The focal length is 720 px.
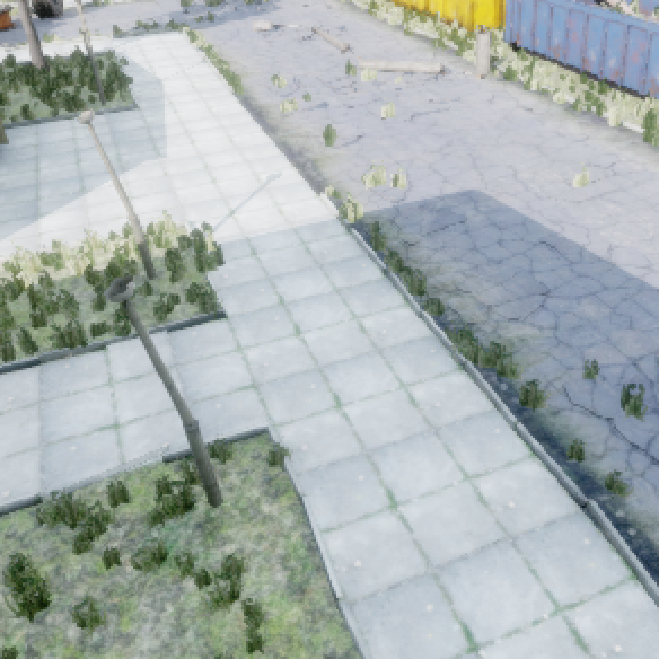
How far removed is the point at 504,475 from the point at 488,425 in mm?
913

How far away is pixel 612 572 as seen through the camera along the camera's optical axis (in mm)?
7948

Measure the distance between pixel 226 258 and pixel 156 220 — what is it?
2.13 m

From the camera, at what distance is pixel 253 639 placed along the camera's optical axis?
7.60 meters

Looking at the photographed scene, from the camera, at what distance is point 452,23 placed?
2909cm

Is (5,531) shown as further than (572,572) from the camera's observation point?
Yes

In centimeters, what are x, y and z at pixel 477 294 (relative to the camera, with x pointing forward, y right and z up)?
(1267, 266, 66)

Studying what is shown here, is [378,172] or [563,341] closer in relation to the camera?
[563,341]

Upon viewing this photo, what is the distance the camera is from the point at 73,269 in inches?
564

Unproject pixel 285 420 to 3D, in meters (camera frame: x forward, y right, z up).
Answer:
(10.44, -0.58, -1.25)

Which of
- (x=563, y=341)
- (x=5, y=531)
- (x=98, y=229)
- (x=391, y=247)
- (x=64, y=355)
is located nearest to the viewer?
(x=5, y=531)

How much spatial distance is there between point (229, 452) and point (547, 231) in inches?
322

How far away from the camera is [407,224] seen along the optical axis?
15.0m

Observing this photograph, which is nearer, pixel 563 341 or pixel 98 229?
pixel 563 341

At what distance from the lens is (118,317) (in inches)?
481

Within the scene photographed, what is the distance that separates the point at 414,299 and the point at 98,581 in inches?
263

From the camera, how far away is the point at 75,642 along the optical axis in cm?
801

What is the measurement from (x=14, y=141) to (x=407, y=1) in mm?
20185

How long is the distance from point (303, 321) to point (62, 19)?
101ft

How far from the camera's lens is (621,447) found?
939cm

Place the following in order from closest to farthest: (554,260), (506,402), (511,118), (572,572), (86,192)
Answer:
(572,572), (506,402), (554,260), (86,192), (511,118)

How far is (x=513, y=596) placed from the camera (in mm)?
7848

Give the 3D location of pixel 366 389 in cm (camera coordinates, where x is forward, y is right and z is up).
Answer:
(1083, 59, -85)
